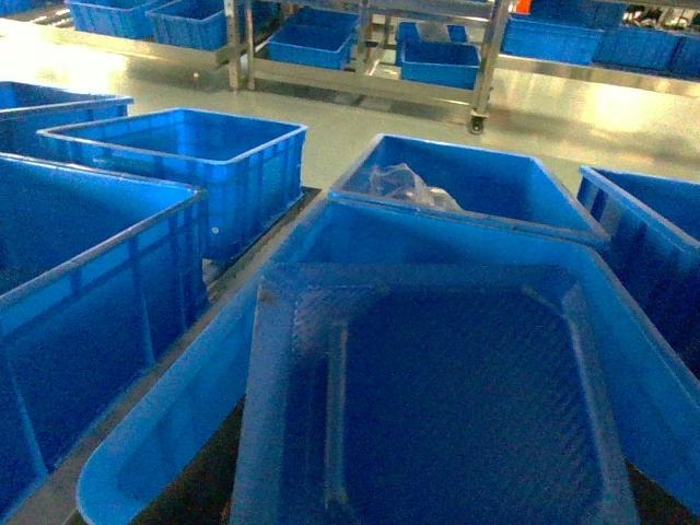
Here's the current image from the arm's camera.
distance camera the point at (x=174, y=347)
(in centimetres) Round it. Depth: 49 cm.
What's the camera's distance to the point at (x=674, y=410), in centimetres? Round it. Maybe 29 cm.
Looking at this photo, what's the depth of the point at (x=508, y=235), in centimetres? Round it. Estimated at 52 cm.
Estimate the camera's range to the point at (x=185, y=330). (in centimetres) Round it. 52 cm.
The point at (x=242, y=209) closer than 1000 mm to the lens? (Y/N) Y
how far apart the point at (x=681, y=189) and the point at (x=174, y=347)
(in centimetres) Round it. roughly 98 cm
